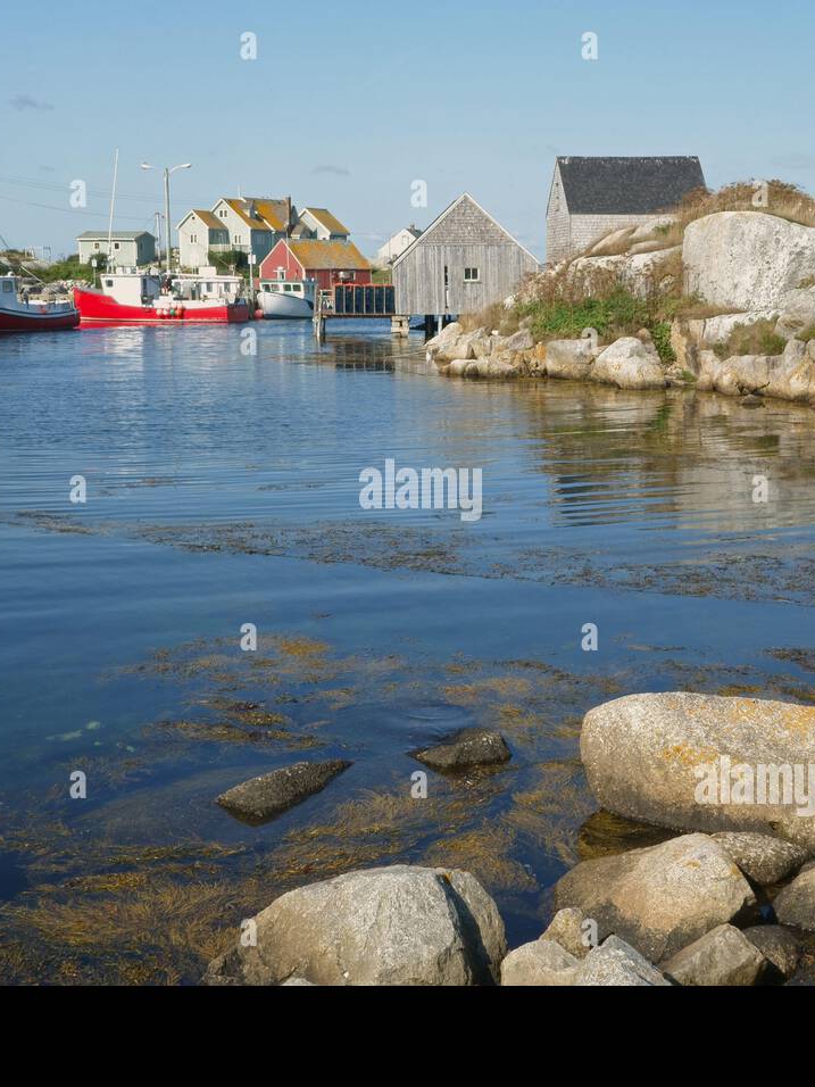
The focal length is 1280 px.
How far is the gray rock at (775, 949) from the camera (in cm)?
672.3
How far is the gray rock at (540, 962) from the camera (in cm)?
604.7
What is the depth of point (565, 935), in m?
6.648
